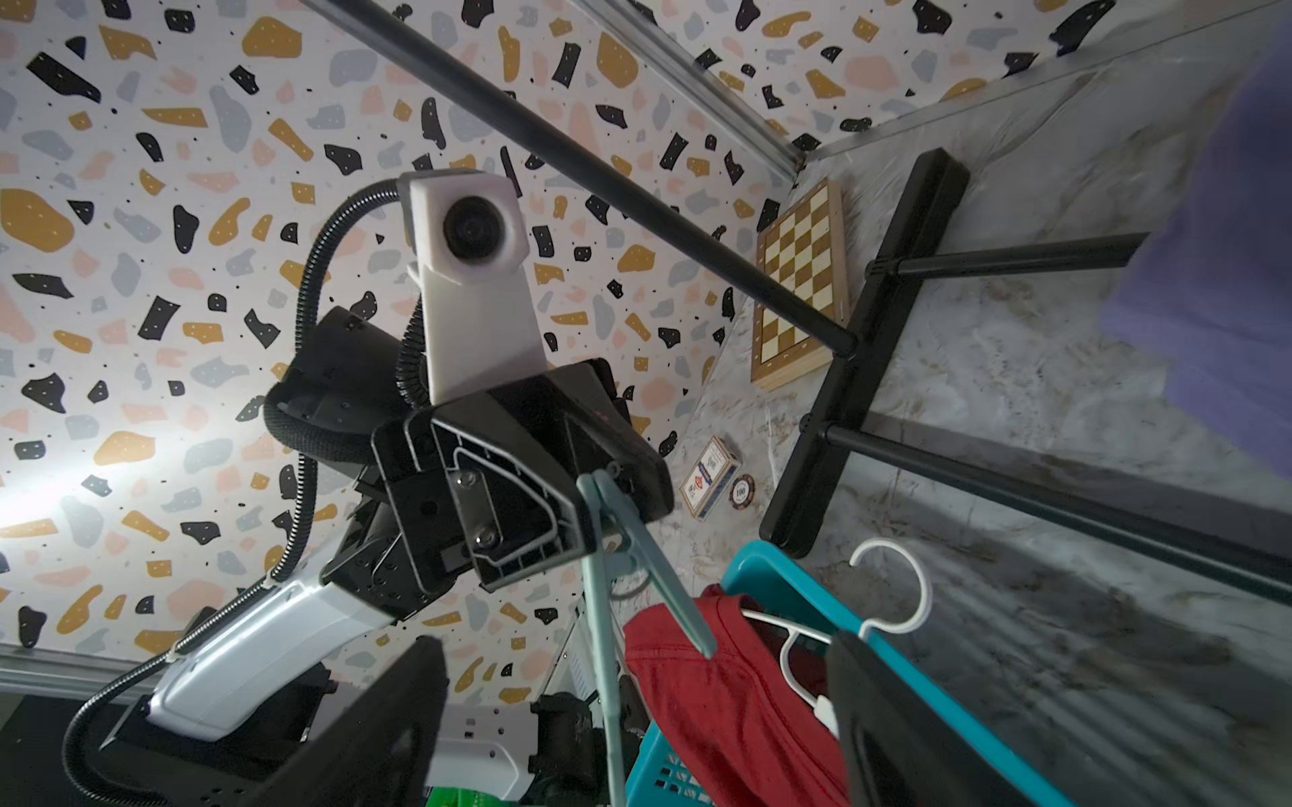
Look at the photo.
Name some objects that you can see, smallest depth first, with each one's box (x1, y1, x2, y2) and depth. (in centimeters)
- red cloth: [625, 586, 849, 807], 30.0 cm
- teal plastic basket: [626, 541, 1075, 807], 36.9 cm
- black metal clothes rack: [304, 0, 1292, 605], 42.4 cm
- wooden chessboard: [751, 180, 848, 391], 56.4 cm

